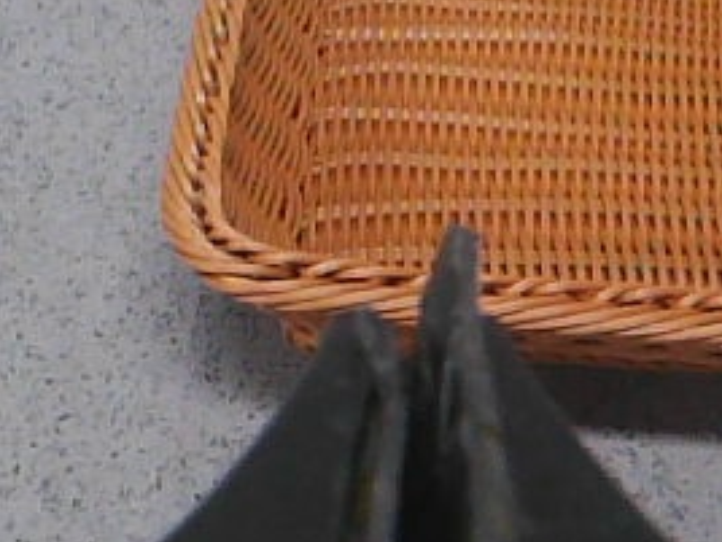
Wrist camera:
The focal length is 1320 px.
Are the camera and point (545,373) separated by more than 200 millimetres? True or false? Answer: true
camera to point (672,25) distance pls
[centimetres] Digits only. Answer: 48.9
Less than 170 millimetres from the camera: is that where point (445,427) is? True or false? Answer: true
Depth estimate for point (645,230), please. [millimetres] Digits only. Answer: 418
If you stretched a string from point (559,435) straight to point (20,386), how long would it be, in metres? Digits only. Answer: 0.313
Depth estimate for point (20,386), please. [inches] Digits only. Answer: 15.2
